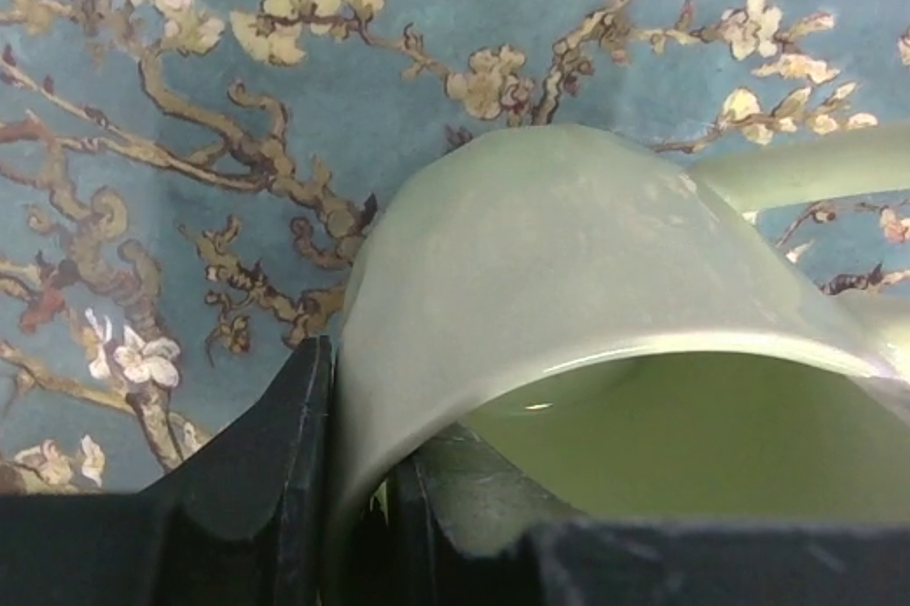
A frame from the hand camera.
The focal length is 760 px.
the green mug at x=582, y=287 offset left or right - right by 2.9 centimetres
